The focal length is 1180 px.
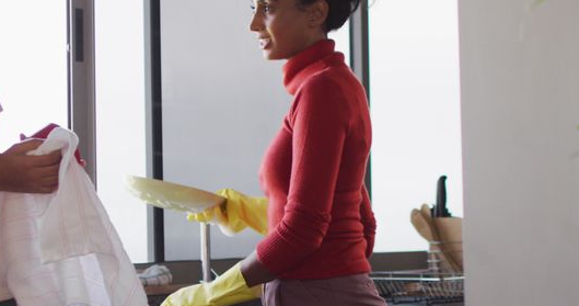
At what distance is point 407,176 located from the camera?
3897 mm

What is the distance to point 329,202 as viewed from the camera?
2.04m

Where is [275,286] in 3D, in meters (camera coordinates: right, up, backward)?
(-0.03, -0.24, -2.13)

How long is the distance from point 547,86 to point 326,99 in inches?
33.6

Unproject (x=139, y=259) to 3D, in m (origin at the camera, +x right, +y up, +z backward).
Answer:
(-0.38, -0.27, -3.02)

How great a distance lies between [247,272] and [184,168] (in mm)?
1104

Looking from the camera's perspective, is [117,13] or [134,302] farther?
[117,13]

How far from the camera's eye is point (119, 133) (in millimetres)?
2990

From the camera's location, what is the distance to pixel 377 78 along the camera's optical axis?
3.80 m

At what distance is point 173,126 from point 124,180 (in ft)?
1.56

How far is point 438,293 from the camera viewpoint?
2.91 m

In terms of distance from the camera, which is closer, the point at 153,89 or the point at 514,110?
the point at 514,110

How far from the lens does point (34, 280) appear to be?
6.46ft

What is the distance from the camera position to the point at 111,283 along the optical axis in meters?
2.03

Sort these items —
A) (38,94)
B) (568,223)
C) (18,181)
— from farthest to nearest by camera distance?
(38,94)
(18,181)
(568,223)

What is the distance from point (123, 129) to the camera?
3.00 m

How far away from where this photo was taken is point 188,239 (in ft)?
10.3

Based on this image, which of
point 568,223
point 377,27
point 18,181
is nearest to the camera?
point 568,223

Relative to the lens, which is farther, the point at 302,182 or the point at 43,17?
the point at 43,17

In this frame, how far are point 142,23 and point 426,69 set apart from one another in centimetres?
121

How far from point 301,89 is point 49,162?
454 mm

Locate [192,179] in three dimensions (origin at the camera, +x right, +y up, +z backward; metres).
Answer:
(-0.26, -0.07, -3.20)

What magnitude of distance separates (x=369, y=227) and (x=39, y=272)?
0.65 m
